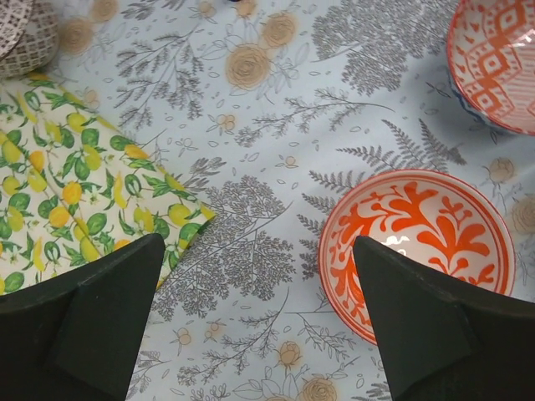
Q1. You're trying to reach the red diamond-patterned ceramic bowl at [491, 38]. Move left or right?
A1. Right.

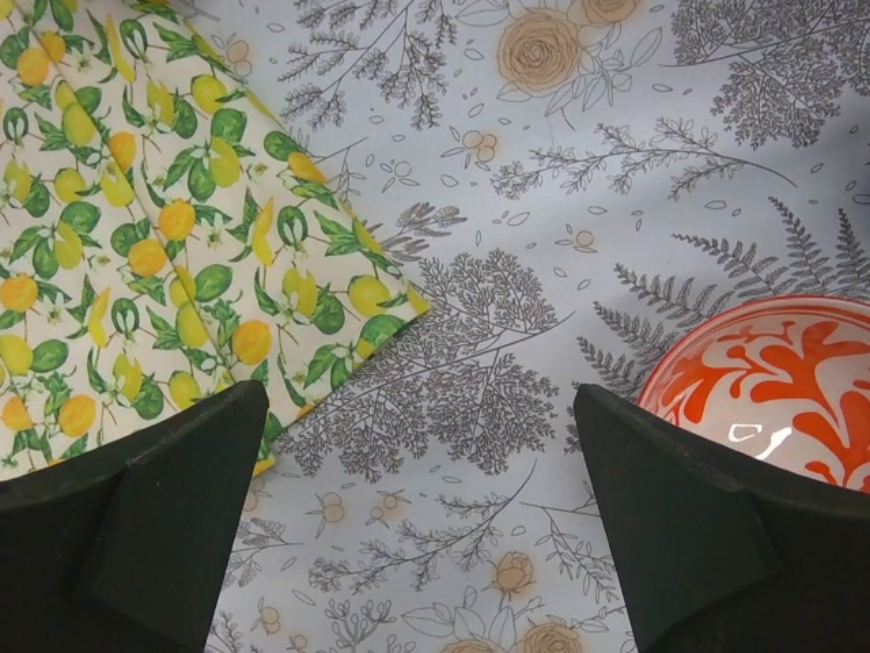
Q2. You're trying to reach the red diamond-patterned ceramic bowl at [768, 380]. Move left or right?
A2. Right.

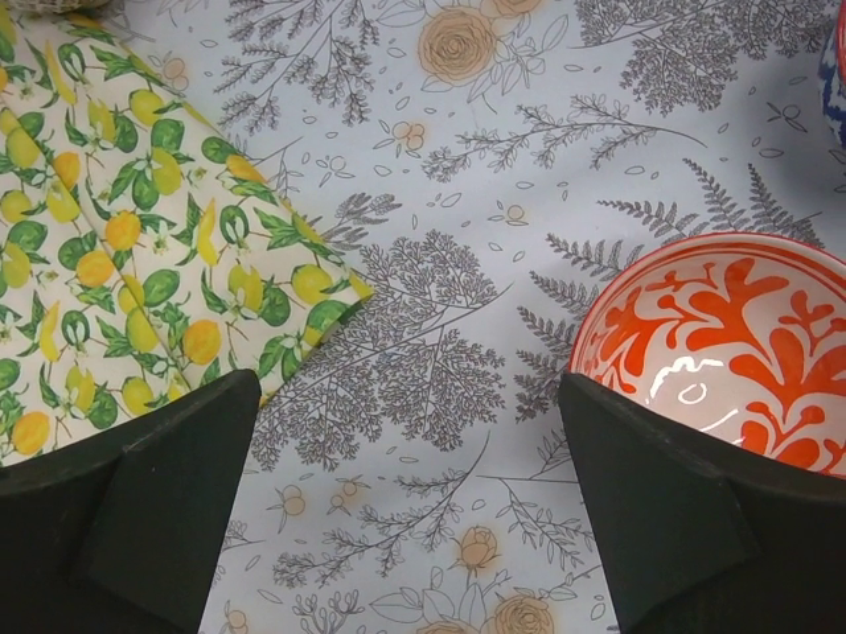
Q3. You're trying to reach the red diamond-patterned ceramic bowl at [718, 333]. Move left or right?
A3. Right.

